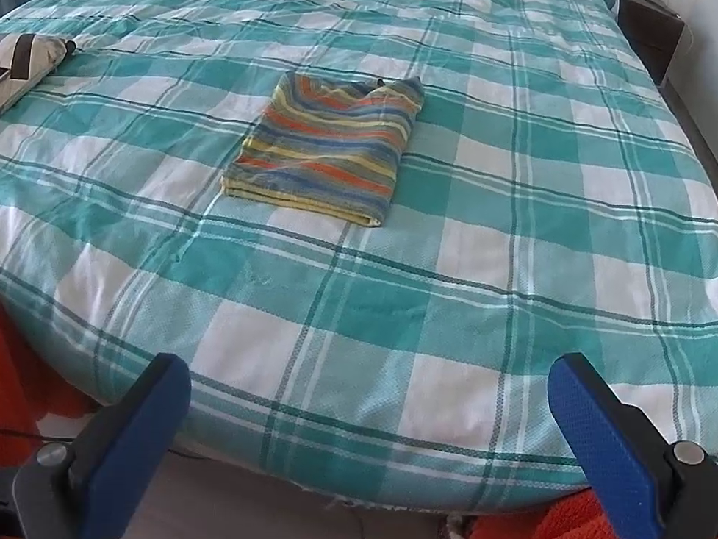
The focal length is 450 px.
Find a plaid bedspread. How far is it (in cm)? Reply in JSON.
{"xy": [378, 366], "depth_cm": 36.0}
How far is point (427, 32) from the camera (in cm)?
84.0
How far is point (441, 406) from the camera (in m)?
0.340
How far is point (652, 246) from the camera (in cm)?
47.1
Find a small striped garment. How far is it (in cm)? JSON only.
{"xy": [325, 147], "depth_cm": 52.5}
